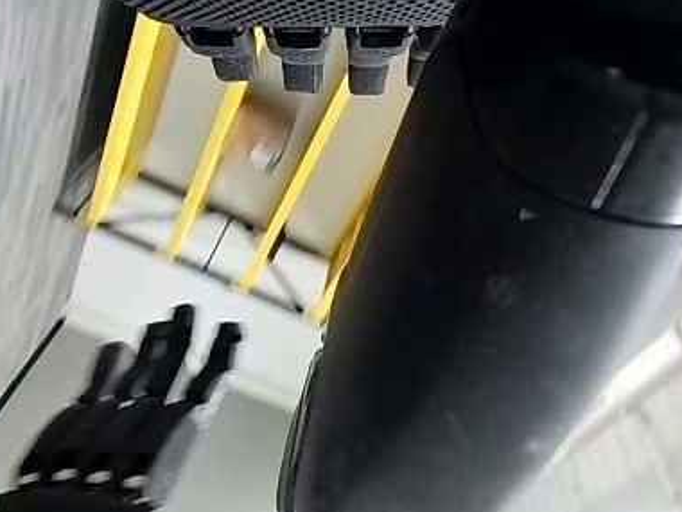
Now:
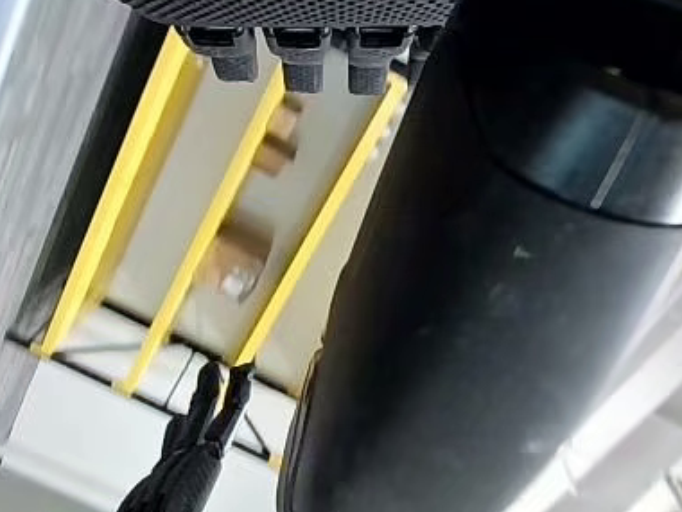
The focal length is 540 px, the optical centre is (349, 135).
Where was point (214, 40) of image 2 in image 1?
on the gripper
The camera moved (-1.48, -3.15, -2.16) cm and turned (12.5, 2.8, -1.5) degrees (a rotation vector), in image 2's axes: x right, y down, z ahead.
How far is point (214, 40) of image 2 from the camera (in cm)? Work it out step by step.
Same point in image 1: it moves with the camera, so can't triangulate
Estimated depth ≈ 13.2 cm
